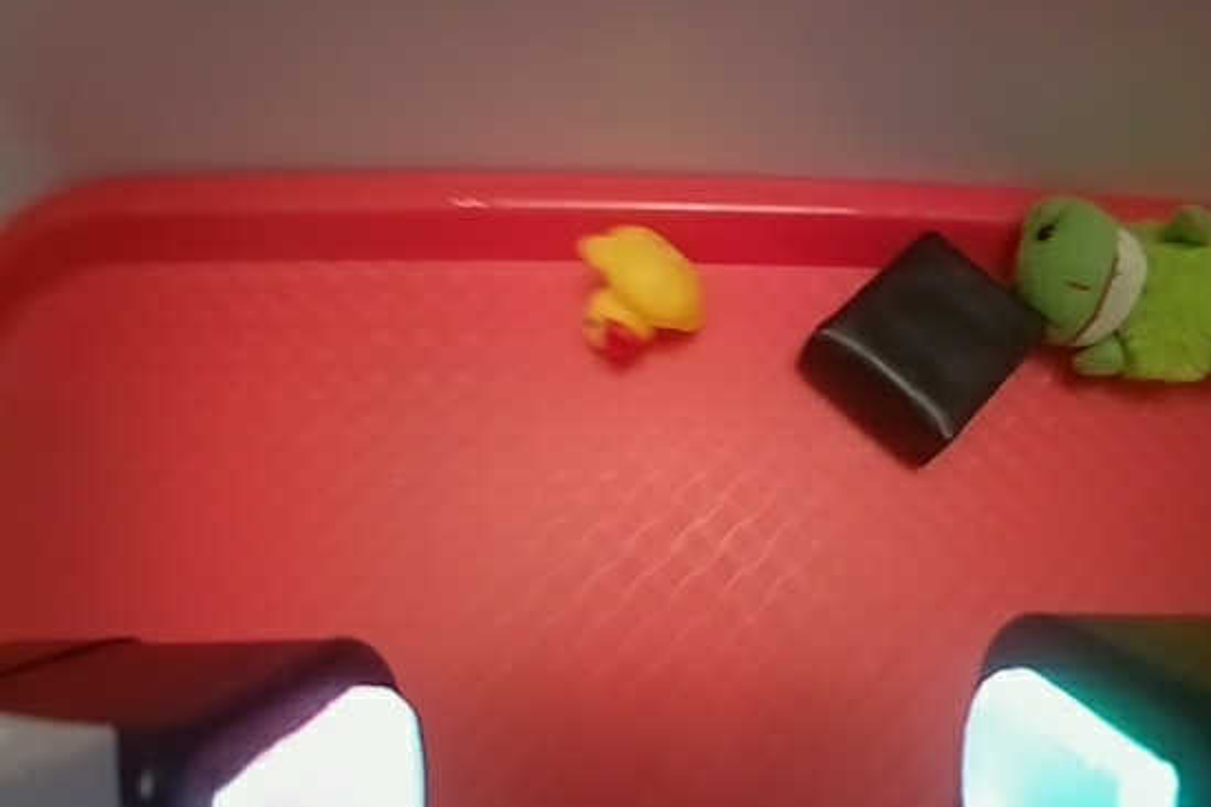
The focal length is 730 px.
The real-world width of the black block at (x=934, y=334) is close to 1.9 inches.
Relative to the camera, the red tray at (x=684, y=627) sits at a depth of 7.1 inches.
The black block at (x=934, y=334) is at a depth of 7.0 inches.
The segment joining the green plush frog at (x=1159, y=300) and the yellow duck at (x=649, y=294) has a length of 5.1 inches.
